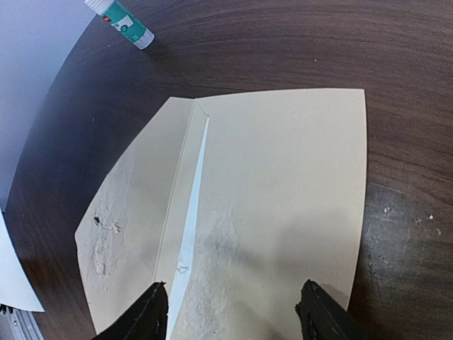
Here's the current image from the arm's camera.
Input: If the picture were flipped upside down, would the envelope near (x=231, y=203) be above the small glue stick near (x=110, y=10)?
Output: Yes
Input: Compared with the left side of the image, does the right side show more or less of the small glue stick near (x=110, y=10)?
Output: Less
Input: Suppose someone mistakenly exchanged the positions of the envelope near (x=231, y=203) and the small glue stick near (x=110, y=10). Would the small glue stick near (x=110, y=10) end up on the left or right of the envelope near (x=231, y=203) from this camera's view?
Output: Right
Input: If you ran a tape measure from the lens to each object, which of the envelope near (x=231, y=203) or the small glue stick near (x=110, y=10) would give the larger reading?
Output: The small glue stick
